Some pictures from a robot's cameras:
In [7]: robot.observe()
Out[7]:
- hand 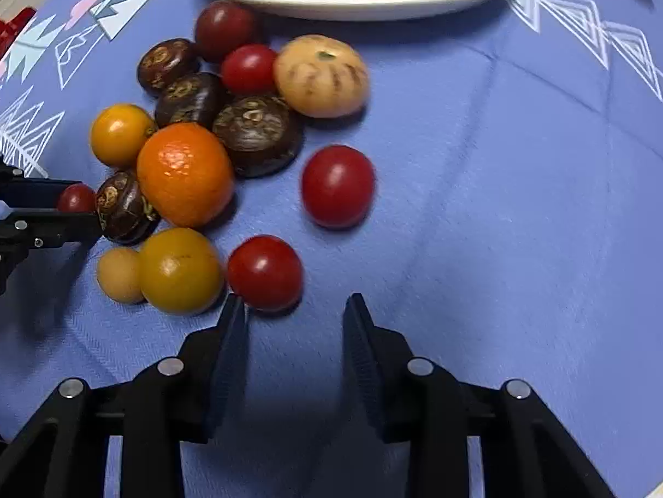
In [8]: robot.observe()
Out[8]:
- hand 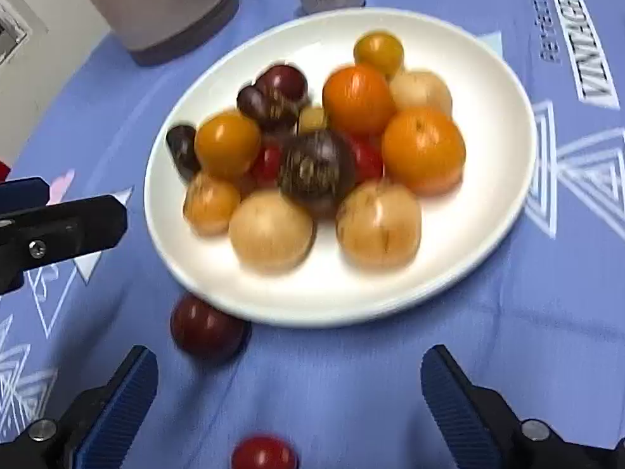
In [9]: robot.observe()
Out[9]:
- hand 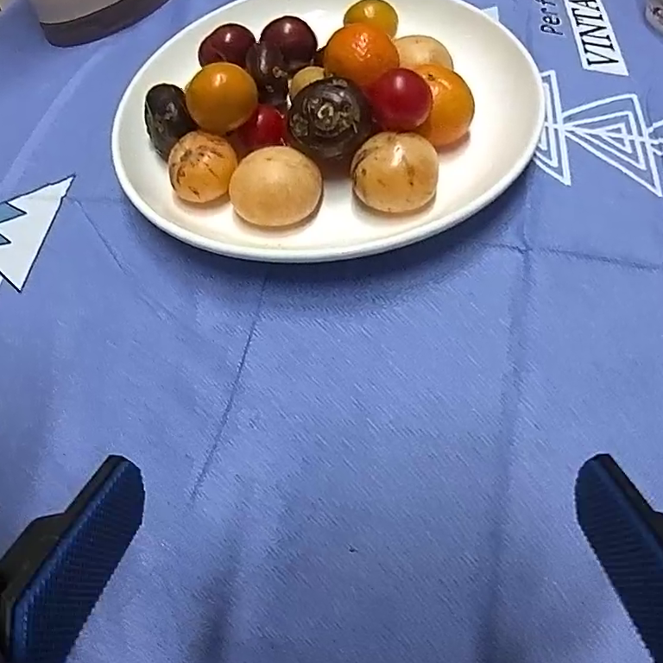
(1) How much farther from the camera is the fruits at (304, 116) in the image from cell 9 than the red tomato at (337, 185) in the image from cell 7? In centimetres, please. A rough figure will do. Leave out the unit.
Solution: 12
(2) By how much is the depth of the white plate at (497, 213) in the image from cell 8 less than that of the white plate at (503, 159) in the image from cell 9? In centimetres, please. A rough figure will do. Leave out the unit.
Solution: 9
